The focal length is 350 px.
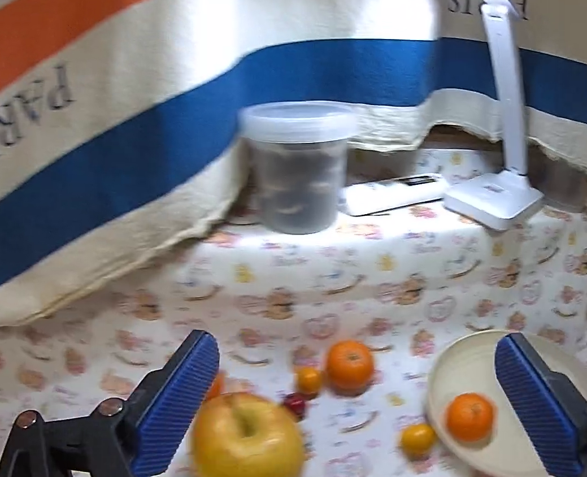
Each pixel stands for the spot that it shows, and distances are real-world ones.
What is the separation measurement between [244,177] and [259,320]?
5.37 inches

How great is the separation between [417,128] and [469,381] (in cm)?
26.6

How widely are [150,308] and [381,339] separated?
9.45 inches

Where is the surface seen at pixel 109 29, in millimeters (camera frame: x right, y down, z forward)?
(-137, -143, 187)

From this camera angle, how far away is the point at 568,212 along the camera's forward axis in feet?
1.12

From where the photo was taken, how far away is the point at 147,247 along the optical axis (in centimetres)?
26.0

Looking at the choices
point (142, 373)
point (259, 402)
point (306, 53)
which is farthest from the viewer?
point (142, 373)

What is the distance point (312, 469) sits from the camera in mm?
243

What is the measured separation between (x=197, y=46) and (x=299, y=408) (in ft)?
1.00

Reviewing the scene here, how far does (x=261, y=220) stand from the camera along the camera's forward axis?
331mm

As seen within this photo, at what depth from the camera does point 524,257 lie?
33.7 centimetres

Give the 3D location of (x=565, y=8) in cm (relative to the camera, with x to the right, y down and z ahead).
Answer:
(24.8, -22.7, 19.9)

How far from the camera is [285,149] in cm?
27.2

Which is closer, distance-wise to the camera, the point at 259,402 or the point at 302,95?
the point at 259,402

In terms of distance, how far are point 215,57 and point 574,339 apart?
51.8 cm

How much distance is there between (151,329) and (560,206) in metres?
0.50

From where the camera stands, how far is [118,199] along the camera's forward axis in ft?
0.79

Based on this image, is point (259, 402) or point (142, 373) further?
point (142, 373)

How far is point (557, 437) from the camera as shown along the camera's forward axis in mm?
54

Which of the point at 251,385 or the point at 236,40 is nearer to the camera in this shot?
the point at 236,40

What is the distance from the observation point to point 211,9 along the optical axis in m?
0.21

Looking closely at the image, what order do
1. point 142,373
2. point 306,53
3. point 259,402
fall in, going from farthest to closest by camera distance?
1. point 142,373
2. point 306,53
3. point 259,402

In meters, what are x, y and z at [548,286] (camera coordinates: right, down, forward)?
(0.318, 0.063, 0.348)
